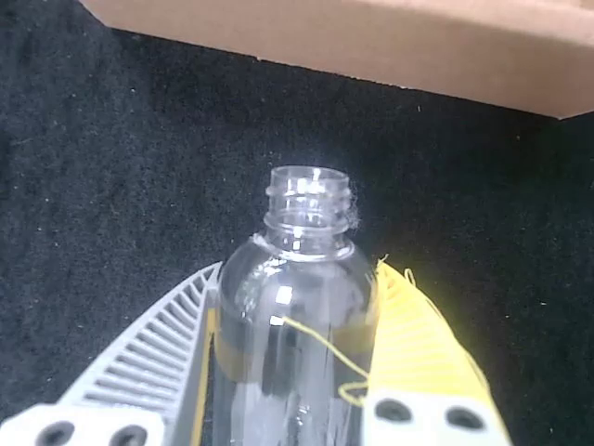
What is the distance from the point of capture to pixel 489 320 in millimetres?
152

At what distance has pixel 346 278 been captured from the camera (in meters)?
0.108

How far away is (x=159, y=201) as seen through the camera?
15.5cm

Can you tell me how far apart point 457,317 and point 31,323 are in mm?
155

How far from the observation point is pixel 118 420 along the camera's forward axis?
73 mm

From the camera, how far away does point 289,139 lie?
15.6cm

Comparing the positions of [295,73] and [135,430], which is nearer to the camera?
[135,430]

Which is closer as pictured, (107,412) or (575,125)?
(107,412)

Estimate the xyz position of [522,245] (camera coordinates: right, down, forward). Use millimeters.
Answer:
(82, 8, 153)

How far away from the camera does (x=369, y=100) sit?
156 mm

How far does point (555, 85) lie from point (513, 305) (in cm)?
7.6

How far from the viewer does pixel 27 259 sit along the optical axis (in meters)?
0.154

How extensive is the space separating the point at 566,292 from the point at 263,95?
132 millimetres

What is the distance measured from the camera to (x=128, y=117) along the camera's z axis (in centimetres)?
15.6

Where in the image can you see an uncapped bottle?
[308, 199]

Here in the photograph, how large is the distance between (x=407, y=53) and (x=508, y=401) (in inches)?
4.92

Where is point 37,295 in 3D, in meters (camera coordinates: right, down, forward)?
(-0.095, 0.026, 0.154)

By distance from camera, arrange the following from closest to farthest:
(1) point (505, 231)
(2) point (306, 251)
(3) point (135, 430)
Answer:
1. (3) point (135, 430)
2. (2) point (306, 251)
3. (1) point (505, 231)
